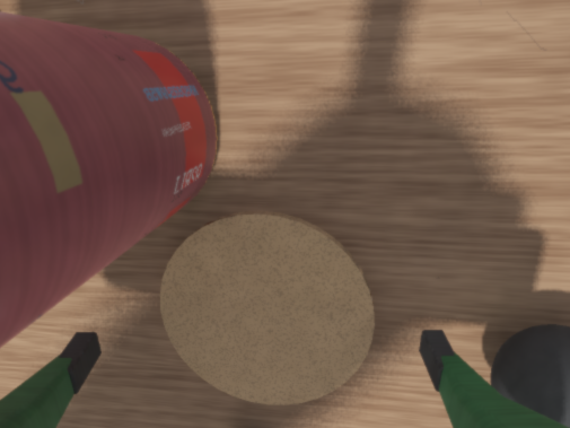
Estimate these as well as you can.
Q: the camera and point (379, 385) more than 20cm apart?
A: no
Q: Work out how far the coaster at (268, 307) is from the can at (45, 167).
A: 11.4cm
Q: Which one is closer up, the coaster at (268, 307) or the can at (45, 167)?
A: the can
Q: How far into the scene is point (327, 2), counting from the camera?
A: 13.0cm
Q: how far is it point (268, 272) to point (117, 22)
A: 10.5cm
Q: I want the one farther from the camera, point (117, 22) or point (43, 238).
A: point (117, 22)
